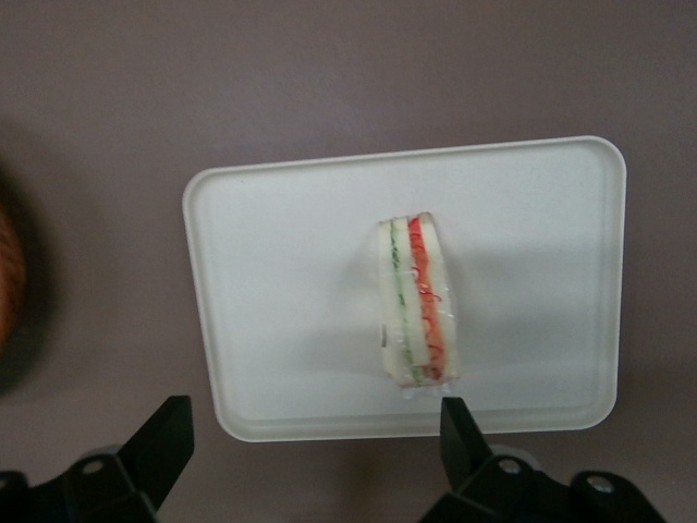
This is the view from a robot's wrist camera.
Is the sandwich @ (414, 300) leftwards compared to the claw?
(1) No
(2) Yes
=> 1
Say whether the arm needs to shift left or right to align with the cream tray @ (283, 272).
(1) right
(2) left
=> 2
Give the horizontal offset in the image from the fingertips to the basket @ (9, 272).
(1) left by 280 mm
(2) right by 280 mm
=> 1
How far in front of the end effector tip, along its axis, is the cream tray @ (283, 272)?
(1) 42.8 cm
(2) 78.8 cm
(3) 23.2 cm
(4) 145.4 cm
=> 3
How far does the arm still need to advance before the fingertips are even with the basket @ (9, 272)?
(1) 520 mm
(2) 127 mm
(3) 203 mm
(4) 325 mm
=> 3
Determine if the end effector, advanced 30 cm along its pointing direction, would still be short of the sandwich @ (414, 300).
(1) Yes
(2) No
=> 2
